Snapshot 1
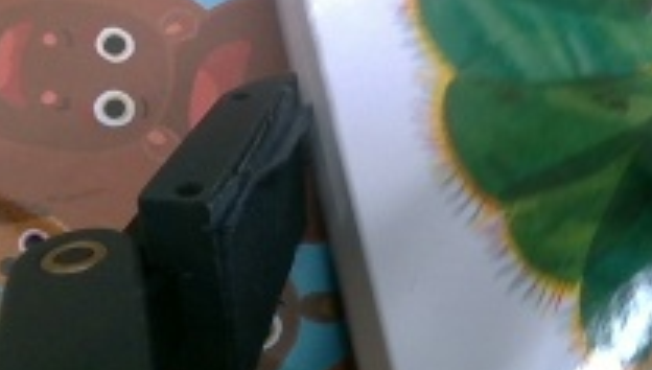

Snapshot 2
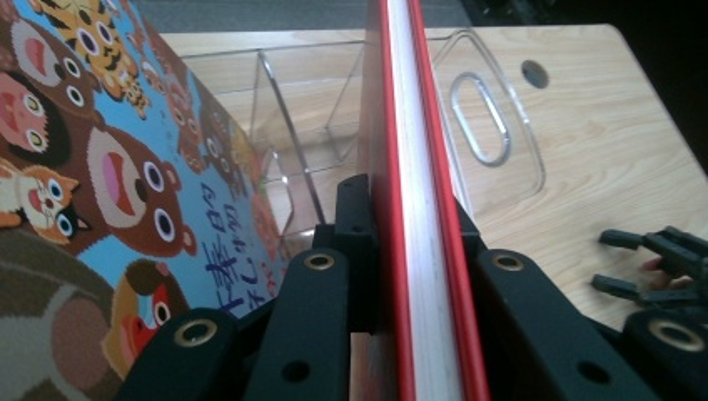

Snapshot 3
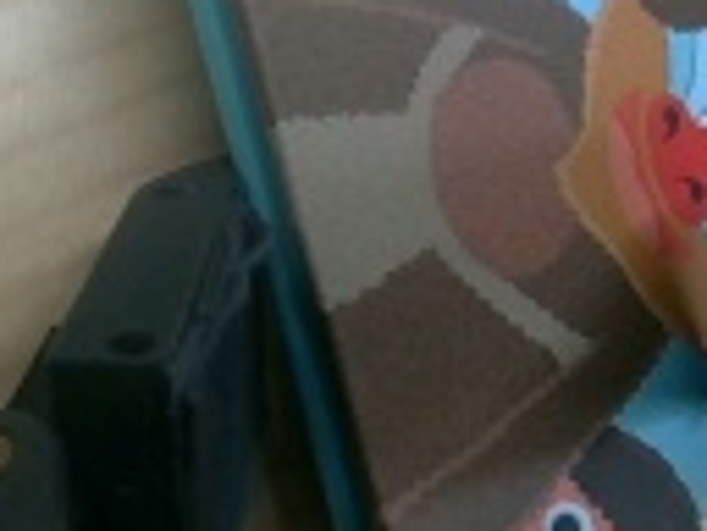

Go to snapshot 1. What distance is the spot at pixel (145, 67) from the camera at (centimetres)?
10.7cm.
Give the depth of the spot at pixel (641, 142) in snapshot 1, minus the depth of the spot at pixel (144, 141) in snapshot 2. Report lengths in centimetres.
-4.0cm.
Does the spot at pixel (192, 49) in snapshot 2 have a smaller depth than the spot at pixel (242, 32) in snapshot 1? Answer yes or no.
No.
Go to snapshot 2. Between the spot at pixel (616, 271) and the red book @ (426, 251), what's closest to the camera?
The red book @ (426, 251).
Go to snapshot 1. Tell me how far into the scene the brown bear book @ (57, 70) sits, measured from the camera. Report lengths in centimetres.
10.4cm.
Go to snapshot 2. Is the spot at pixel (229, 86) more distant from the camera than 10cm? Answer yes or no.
Yes.
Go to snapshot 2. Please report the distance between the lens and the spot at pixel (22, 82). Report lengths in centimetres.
8.3cm.
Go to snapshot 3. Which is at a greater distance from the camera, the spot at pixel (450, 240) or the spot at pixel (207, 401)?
The spot at pixel (450, 240).
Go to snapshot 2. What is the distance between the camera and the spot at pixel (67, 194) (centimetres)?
8.4cm.
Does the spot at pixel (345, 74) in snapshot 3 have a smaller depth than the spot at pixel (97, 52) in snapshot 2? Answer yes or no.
Yes.
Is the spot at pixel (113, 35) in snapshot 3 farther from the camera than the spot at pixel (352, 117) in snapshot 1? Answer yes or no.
Yes.
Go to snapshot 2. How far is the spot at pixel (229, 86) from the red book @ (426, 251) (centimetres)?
22.9cm.
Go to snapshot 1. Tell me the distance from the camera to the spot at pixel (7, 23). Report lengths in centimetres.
10.3cm.
